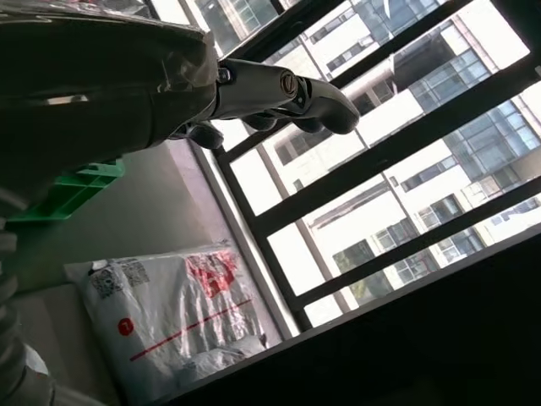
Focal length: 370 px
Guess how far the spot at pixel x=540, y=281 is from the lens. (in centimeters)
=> 21.7 cm.
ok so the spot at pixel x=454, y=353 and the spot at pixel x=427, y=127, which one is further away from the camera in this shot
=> The spot at pixel x=427, y=127.
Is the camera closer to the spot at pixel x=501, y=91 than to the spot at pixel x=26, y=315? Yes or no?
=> No.
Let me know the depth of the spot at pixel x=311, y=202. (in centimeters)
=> 279.0 cm.
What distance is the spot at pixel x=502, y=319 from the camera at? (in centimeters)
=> 22.2 cm.
